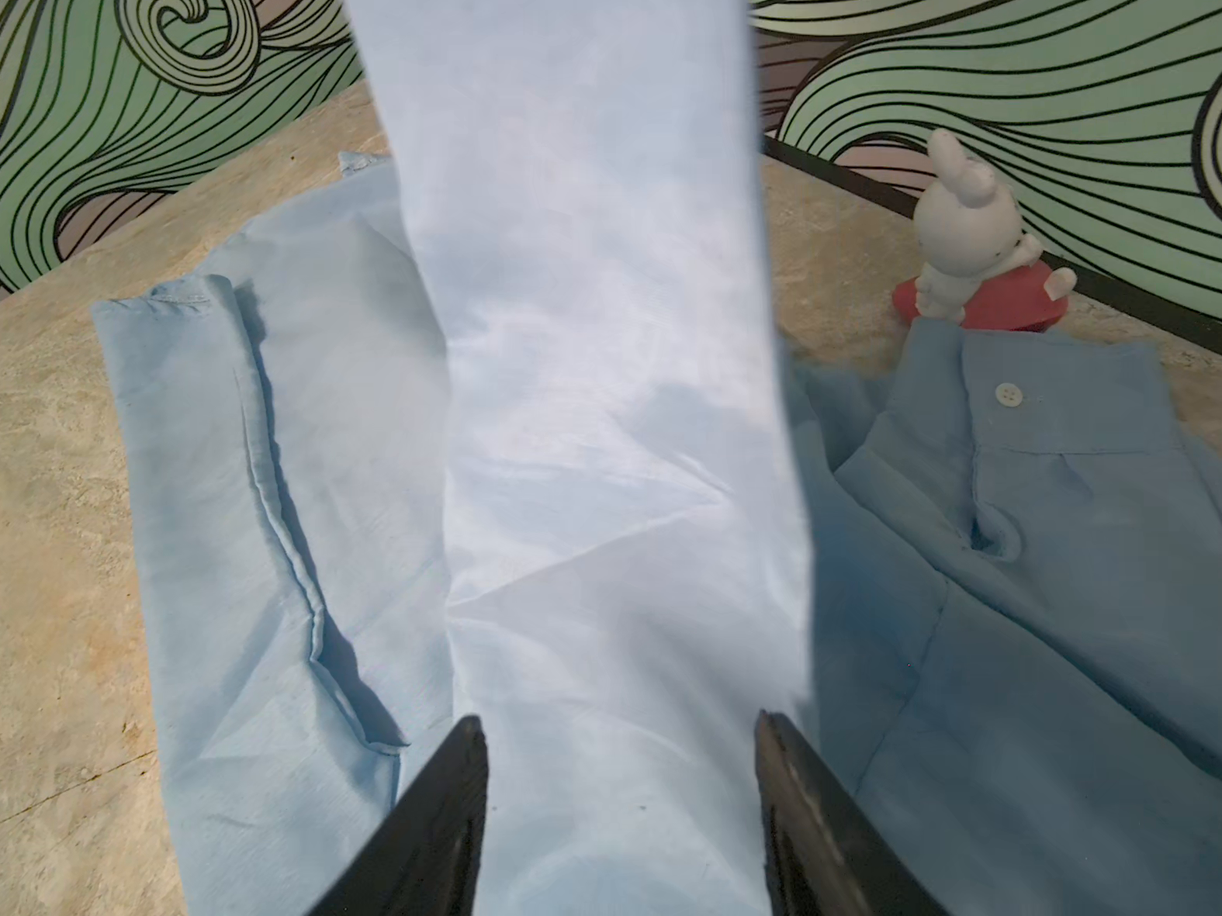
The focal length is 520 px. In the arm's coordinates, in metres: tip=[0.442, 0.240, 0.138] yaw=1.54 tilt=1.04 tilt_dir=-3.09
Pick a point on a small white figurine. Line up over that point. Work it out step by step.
Small white figurine: pixel (967, 219)
Spot straight below the gripper: (659, 772)
Error right in the picture ≈ 0.140 m
Error up in the picture ≈ 0.176 m
Picture right, in the arm's axes = (cos(yaw), sin(yaw)) = (cos(1.54), sin(1.54)) = (0.031, 1.000)
Picture up, in the arm's axes = (-sin(yaw), cos(yaw)) = (-1.000, 0.031)
Move = error right × picture right + error up × picture up = 0.140 × (0.031, 1.000) + 0.176 × (-1.000, 0.031) = (-0.172, 0.145) m
Target = tip + move = (0.442, 0.240) + (-0.172, 0.145) = (0.270, 0.385) m
Length of the move = √((-0.172)² + 0.145²) = 0.225 m
Lined up before the move (within 0.02 m)? 0.225 ≥ 0.02, so no
